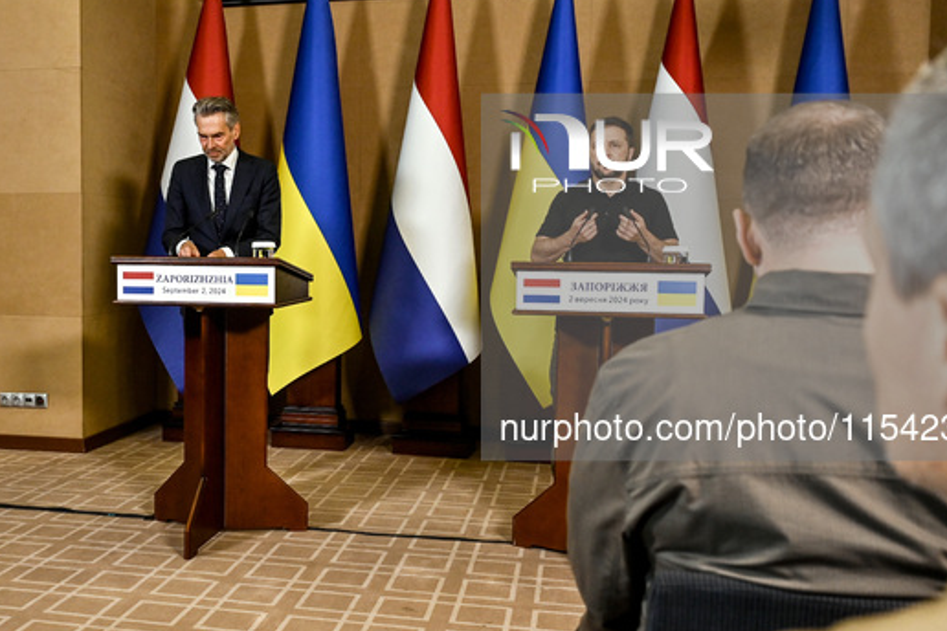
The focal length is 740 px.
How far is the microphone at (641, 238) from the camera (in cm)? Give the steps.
Opposite edges: (625, 216), (659, 260)
Physical size across the line of sight ~ 22.3 cm
Size in the image = sqrt((659 - 625)**2 + (260 - 216)**2) = 56 px
Distance = focal length * physical size / size in the image = 740 * 22.3 / 56 = 294.7 cm
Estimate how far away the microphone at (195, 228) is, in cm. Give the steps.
Opposite edges: (167, 231), (221, 231)
Physical size across the line of sight ~ 21.8 cm
Size in the image = 221 - 167 = 54 px
Distance = focal length * physical size / size in the image = 740 * 21.8 / 54 = 298.7 cm
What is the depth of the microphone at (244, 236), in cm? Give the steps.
Opposite edges: (248, 209), (245, 256)
Physical size across the line of sight ~ 18.9 cm
Size in the image = sqrt((248 - 245)**2 + (256 - 209)**2) = 47 px
Distance = focal length * physical size / size in the image = 740 * 18.9 / 47 = 297.6 cm
